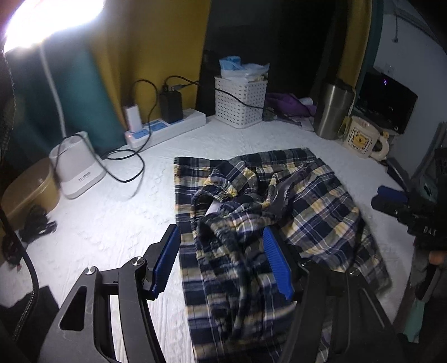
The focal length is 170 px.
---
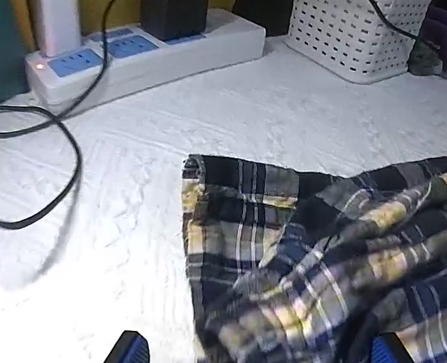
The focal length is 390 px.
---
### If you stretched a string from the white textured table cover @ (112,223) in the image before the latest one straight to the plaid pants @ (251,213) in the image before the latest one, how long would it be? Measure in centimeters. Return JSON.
{"result_cm": 18.8}

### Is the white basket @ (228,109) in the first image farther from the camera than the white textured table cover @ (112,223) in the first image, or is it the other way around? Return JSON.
{"result": "white basket"}

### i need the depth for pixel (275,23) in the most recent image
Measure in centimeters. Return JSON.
{"result_cm": 34.6}

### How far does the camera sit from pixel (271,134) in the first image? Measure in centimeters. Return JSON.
{"result_cm": 37.9}

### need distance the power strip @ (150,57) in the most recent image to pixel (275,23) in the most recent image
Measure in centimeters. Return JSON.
{"result_cm": 14.7}

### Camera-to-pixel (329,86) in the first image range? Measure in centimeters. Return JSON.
{"result_cm": 29.6}

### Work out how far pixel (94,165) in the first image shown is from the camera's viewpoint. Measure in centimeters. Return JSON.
{"result_cm": 26.2}

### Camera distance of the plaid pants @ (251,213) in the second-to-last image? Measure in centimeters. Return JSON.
{"result_cm": 15.1}

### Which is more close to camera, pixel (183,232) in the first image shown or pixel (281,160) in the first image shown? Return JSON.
{"result": "pixel (183,232) in the first image shown"}

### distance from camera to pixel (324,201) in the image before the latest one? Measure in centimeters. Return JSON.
{"result_cm": 19.1}

